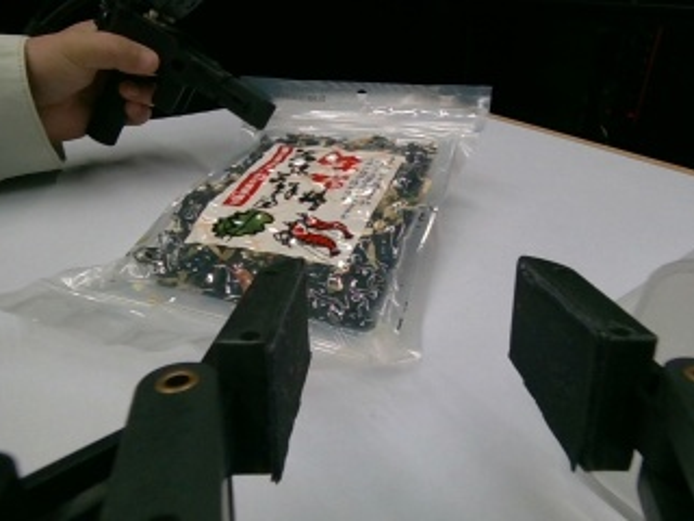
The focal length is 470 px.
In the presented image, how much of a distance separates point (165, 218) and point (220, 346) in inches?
9.84

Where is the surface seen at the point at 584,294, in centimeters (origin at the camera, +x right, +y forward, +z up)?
(4.4, 8.5, -0.6)

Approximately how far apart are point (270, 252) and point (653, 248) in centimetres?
23.3

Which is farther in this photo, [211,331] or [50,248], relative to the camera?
[50,248]

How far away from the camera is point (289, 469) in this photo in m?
0.163

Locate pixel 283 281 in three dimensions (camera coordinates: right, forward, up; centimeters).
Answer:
(-1.3, 9.4, -0.4)

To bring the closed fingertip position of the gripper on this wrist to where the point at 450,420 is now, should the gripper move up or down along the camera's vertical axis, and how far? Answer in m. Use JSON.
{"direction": "down", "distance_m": 0.054}

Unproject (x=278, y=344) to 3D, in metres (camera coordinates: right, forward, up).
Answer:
(-0.011, 0.075, -0.013)

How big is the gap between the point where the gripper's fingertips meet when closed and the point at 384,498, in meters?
0.082

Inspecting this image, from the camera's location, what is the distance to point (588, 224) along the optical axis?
310mm

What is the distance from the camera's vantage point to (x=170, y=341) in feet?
0.723

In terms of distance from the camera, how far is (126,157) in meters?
0.427

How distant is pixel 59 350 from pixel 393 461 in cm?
15.7

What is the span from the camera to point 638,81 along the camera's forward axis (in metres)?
1.750

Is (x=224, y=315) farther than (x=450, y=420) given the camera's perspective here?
Yes

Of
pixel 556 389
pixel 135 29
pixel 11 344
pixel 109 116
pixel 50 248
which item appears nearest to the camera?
pixel 556 389

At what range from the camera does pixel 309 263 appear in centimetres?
24.8

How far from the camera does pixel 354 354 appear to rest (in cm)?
21.0

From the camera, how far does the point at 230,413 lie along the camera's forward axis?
7.2cm

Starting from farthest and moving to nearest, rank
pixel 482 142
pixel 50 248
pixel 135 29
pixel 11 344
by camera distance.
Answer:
1. pixel 482 142
2. pixel 135 29
3. pixel 50 248
4. pixel 11 344

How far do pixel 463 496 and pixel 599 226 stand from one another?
22.7 cm

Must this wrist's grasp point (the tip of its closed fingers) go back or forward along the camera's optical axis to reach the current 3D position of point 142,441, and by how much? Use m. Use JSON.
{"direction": "back", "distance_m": 0.056}

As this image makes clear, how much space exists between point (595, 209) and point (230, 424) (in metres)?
0.328

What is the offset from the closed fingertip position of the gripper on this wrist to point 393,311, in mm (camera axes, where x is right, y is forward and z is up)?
(9, 122, -19)

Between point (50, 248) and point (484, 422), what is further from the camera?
point (50, 248)

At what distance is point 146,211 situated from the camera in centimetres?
33.6

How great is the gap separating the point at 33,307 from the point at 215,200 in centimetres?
11.3
